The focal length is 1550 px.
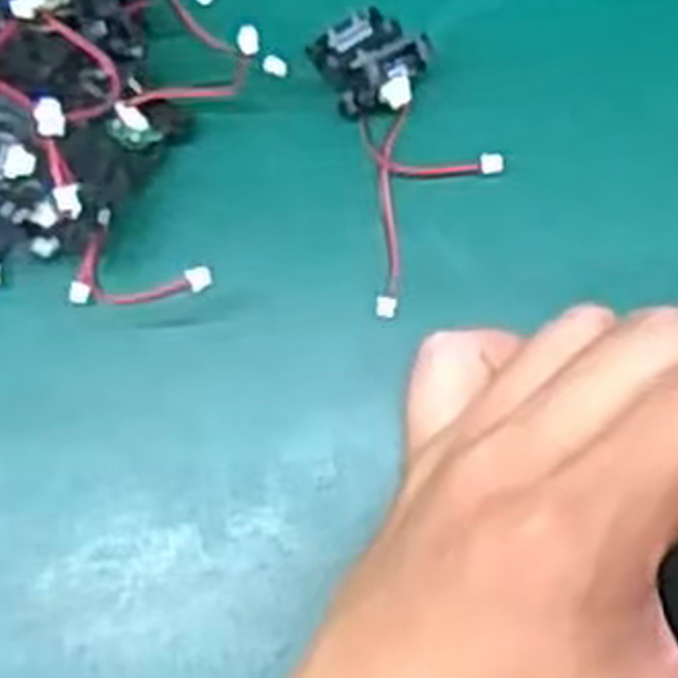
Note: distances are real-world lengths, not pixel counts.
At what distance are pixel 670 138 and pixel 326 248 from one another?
0.09 metres

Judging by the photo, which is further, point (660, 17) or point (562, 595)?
point (660, 17)

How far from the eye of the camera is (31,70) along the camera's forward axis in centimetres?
35.7

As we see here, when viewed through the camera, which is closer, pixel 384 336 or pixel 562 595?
pixel 562 595

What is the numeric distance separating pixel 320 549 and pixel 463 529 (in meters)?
0.07

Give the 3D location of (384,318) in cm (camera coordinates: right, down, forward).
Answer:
(1.1, -0.5, 38.5)

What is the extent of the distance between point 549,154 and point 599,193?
0.62 inches

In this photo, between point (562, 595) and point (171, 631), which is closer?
point (562, 595)

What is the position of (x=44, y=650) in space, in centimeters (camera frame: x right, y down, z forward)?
(-7.1, 7.6, 38.1)

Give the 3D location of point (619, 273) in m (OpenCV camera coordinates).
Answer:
(0.070, -0.016, 0.384)

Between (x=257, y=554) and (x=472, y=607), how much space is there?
0.286 ft

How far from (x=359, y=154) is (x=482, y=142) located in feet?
0.10

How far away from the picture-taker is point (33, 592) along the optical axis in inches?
15.08

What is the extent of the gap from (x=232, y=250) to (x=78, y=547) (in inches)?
3.24

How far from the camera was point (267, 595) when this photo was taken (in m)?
0.38

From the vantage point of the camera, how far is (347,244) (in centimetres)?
38.7

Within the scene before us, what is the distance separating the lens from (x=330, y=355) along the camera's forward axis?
0.39 m

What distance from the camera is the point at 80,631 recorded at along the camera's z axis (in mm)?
380

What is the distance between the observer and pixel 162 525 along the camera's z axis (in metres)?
0.38

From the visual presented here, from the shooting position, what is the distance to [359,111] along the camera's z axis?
388 mm

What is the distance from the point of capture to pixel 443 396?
36.1 cm
